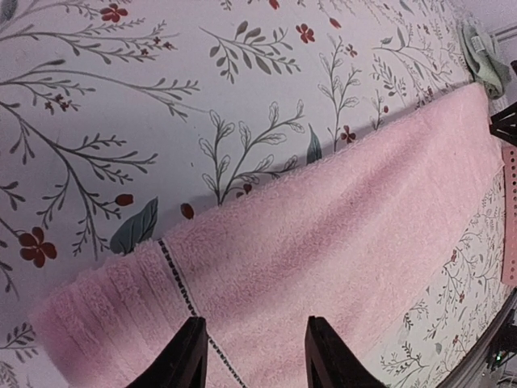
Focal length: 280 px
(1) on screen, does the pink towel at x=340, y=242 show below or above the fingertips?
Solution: above
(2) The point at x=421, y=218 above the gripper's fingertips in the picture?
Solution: yes
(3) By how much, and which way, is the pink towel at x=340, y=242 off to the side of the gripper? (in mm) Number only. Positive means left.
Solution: -51
